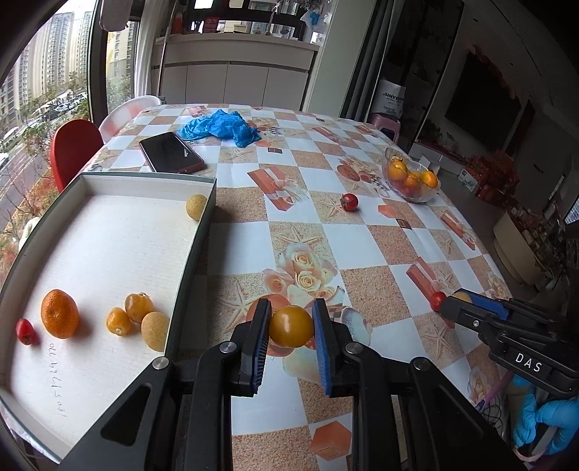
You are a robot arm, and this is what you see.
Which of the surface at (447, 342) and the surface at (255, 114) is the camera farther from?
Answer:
The surface at (255, 114)
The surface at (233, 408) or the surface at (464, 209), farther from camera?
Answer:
The surface at (464, 209)
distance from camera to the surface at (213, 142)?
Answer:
About 13.9 inches
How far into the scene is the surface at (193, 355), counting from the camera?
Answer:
About 5.4 inches
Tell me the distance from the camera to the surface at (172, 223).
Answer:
About 8.3 inches
